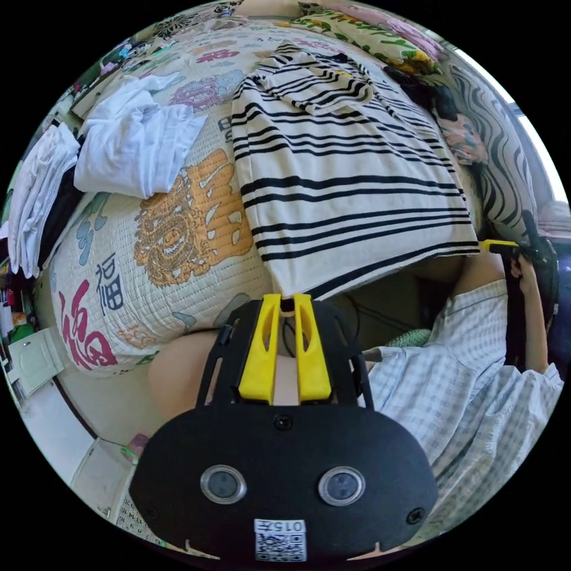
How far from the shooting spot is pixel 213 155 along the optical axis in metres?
0.152

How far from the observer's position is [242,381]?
0.064 m

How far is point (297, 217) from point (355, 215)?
0.254 ft

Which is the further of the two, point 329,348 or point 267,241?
point 267,241

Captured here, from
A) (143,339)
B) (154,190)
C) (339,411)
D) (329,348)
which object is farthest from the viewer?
(143,339)

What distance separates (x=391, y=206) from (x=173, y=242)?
0.942 ft

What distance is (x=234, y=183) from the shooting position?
0.161 m

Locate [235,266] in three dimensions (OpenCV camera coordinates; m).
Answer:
(-0.058, -0.027, 0.173)

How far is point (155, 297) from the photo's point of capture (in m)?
0.160

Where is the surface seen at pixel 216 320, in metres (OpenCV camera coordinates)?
(-0.093, 0.036, 0.198)

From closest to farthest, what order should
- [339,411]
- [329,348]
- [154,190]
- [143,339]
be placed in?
1. [339,411]
2. [329,348]
3. [154,190]
4. [143,339]

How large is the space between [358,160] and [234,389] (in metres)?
0.271

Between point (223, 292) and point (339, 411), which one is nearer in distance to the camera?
point (339, 411)

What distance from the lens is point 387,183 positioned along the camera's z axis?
0.604 ft

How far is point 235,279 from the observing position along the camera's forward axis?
177 mm

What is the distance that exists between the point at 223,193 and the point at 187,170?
6.7cm

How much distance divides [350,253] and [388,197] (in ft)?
0.361

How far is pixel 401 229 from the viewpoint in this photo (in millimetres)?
199

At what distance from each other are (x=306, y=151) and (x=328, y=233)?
0.113m

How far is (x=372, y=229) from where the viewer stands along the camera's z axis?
0.191m

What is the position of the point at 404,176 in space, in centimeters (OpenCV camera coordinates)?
(18.1, -18.1, 18.7)

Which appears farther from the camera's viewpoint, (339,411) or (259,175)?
(259,175)

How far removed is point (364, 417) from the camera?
0.147 ft
